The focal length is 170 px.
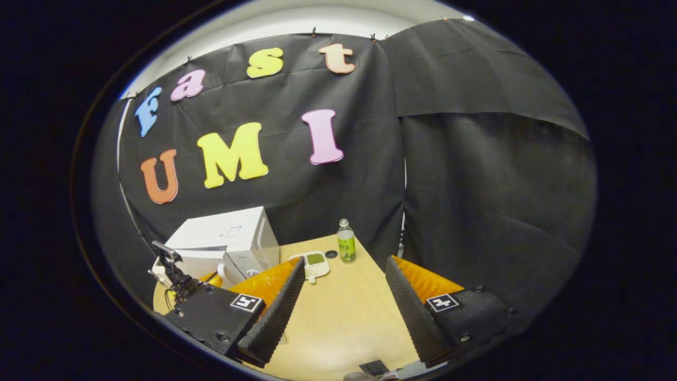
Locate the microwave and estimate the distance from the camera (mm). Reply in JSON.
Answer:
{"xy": [232, 235], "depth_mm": 436}

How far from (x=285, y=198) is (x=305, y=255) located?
33.7 cm

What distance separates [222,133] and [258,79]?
1.198ft

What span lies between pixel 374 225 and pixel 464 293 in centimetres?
97.9

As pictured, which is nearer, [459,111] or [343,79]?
[459,111]

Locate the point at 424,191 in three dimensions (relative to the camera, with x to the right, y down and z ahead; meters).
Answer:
(0.445, -0.017, 0.827)

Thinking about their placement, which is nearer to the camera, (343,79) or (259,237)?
(259,237)

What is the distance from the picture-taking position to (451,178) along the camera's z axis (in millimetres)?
634

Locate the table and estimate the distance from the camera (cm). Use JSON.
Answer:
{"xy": [344, 313], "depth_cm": 38.3}

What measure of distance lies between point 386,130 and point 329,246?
739 mm

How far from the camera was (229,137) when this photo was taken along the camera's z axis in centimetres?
65.8

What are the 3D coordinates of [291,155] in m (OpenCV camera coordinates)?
(-0.238, -0.212, 0.775)

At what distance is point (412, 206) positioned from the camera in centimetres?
94.7

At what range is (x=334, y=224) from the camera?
3.072ft

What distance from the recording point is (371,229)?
3.354 ft

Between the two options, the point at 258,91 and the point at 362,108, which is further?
the point at 362,108

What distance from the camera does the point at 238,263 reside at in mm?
381

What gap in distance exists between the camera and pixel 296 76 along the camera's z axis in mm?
652

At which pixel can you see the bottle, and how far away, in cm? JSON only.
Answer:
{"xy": [347, 242], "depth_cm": 56.2}

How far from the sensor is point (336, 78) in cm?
71.3
